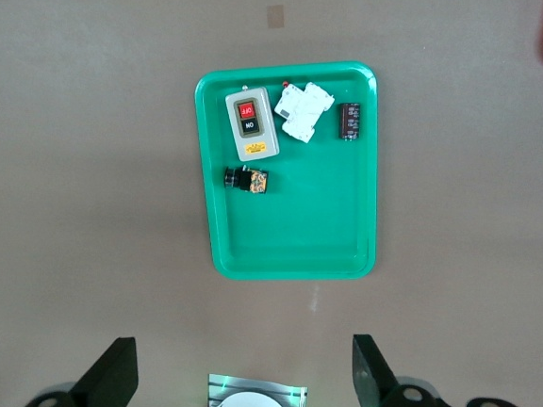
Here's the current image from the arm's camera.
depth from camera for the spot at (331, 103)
0.517 m.
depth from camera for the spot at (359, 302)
0.631 m.
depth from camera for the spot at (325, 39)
0.521 m.
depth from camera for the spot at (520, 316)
0.603 m.
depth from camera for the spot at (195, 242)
0.635 m.
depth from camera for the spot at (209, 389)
0.723 m.
